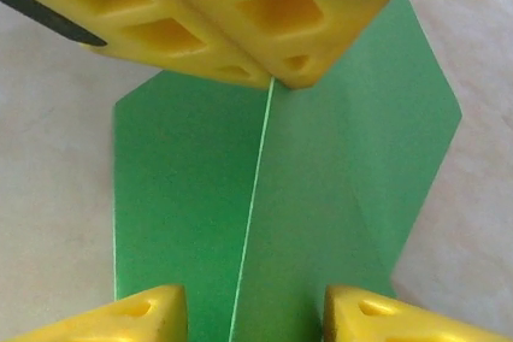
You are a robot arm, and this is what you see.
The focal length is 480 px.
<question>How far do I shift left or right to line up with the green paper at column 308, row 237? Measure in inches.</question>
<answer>0.4 inches right, approximately.</answer>
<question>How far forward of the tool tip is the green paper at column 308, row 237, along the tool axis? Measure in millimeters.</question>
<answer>9 millimeters forward.</answer>
